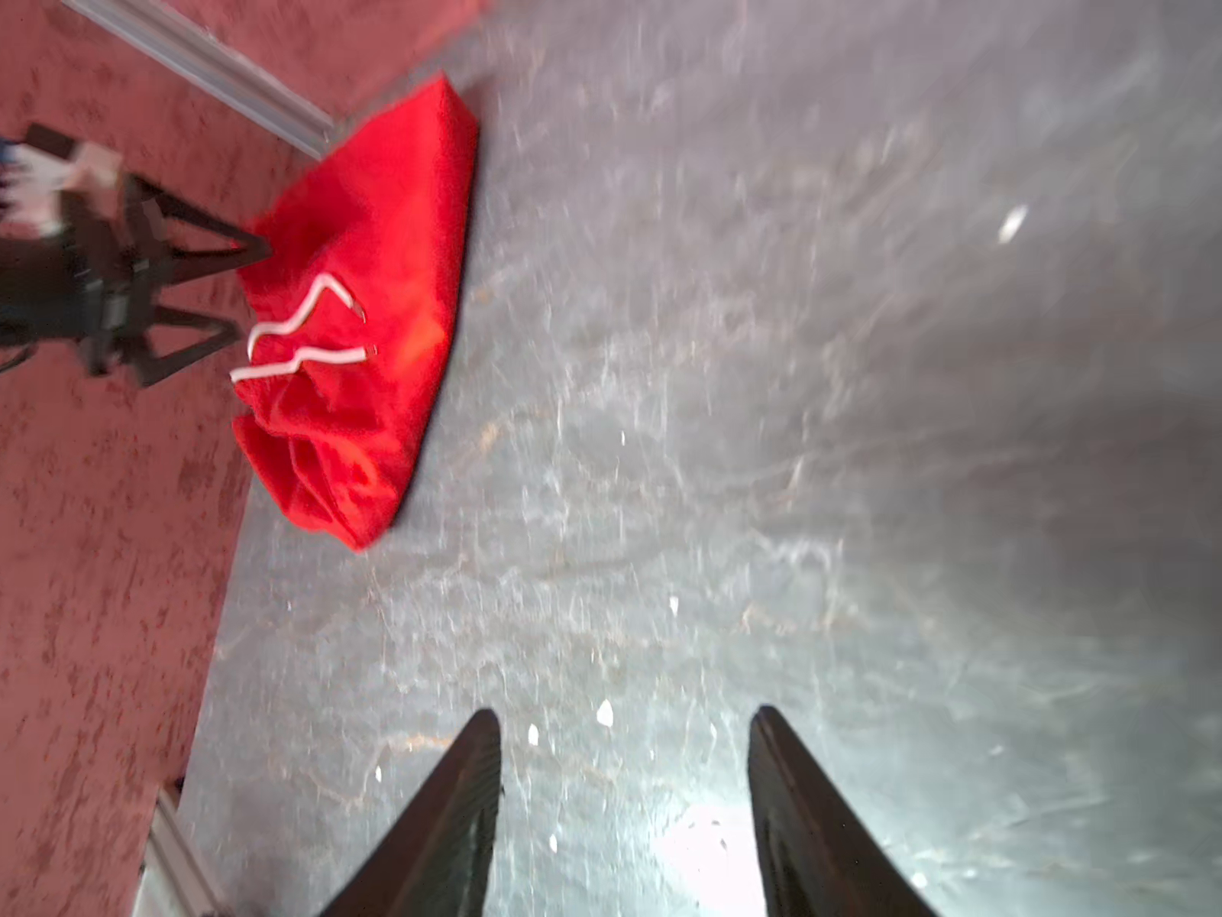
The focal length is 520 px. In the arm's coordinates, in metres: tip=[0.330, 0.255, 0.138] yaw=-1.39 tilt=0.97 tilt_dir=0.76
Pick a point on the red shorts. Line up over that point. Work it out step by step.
Red shorts: at (368, 318)
Going straight down, the gripper lands at: (821, 675)
Gap right in the image: about -0.317 m
Gap up in the image: about 0.236 m
Image right, in the arm's axes = (cos(yaw), sin(yaw)) = (cos(-1.39), sin(-1.39)) = (0.180, -0.984)
Image up, in the arm's axes = (-sin(yaw), cos(yaw)) = (0.984, 0.180)
Move = gap right * image right + gap up * image up = -0.317 * (0.180, -0.984) + 0.236 * (0.984, 0.180) = (0.175, 0.354) m
Goal = tip + move = (0.330, 0.255) + (0.175, 0.354) = (0.505, 0.609) m
Distance to move = sqrt(0.175^2 + 0.354^2) = 0.395 m
Already lined up (within 0.02 m)? 0.395 >= 0.02, so no
